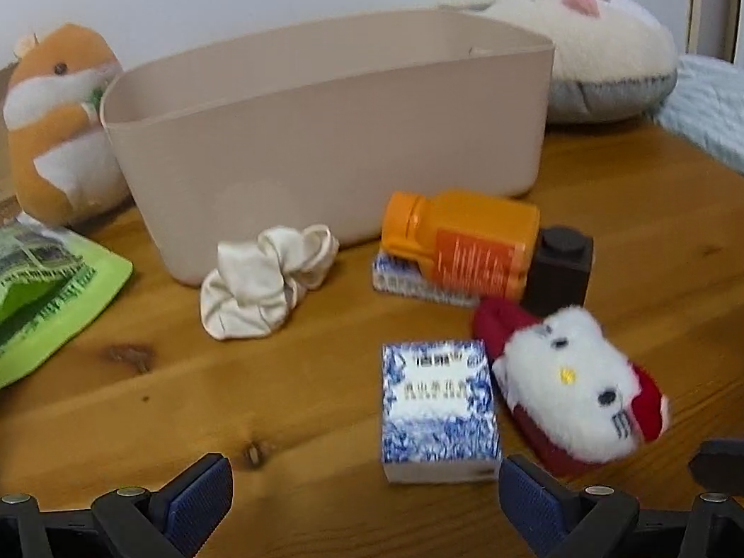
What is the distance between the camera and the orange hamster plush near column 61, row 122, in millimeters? Estimated at 328 mm.
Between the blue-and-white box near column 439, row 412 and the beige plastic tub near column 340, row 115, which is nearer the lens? The blue-and-white box, it seems.
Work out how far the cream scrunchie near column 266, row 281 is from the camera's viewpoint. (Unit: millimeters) Estimated at 267 mm.
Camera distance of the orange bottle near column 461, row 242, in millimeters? About 255 mm.
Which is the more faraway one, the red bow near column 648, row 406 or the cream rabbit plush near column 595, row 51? The cream rabbit plush is more distant.
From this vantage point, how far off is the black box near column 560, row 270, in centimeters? I'd estimate 25.4 cm.
